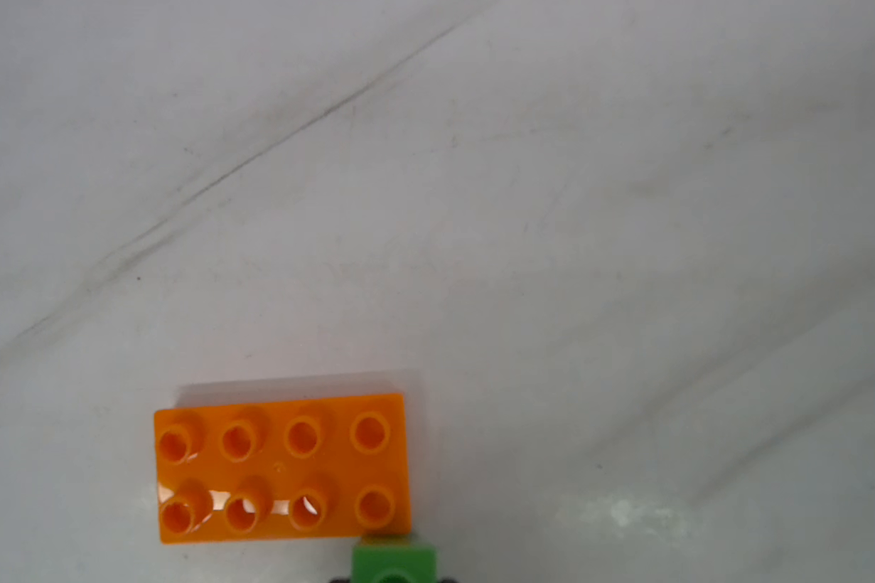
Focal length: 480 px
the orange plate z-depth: 4.5 inches
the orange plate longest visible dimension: 2.4 inches
